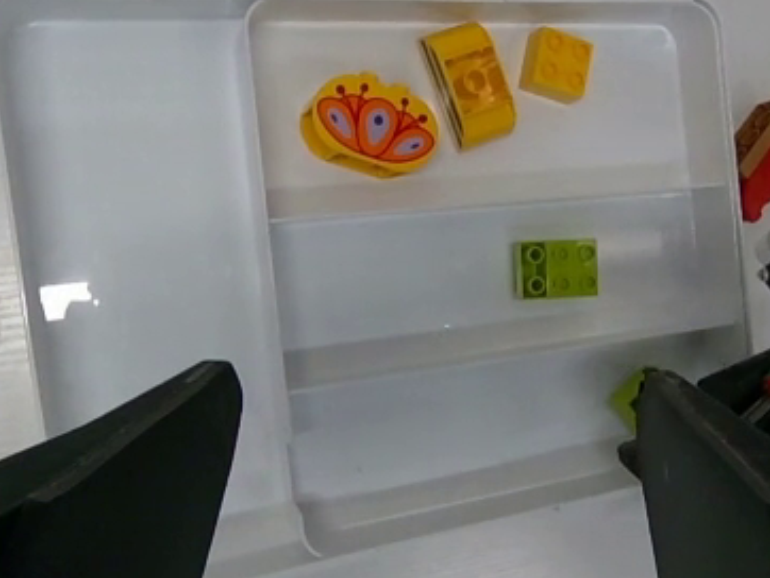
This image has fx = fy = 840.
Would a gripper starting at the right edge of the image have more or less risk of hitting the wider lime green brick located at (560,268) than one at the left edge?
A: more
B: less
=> A
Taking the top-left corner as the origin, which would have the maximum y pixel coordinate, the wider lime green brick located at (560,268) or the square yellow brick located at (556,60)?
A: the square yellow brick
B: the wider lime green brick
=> B
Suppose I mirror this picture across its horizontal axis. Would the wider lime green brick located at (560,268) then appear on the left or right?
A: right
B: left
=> A
